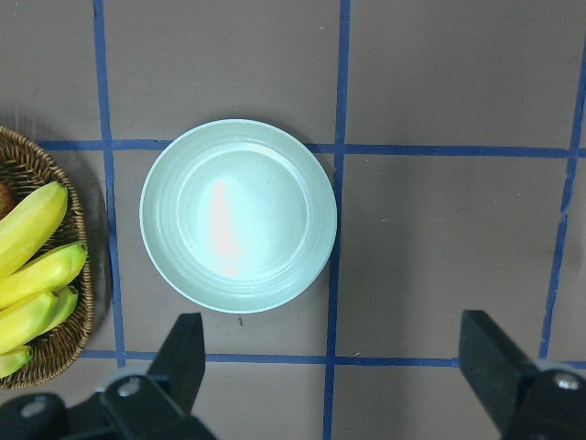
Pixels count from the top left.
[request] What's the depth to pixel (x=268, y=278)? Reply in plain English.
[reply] From where the picture was taken, pixel (x=268, y=278) is about 45.3 centimetres away.
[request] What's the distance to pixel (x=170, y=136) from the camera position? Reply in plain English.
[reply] Pixel (x=170, y=136) has a depth from the camera of 43.5 centimetres.
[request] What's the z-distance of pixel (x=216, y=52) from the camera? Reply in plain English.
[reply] The distance from the camera to pixel (x=216, y=52) comes out to 41.9 centimetres.
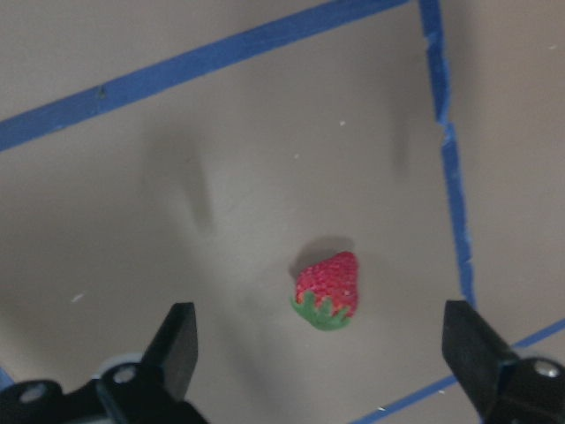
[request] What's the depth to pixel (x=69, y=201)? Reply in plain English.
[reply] From where the picture was taken, pixel (x=69, y=201) is about 16.6 centimetres away.
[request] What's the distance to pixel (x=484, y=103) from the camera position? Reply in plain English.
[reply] Pixel (x=484, y=103) has a depth from the camera of 20.3 centimetres.
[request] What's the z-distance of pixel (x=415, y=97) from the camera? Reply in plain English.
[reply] The distance from the camera to pixel (x=415, y=97) comes out to 19.1 centimetres.
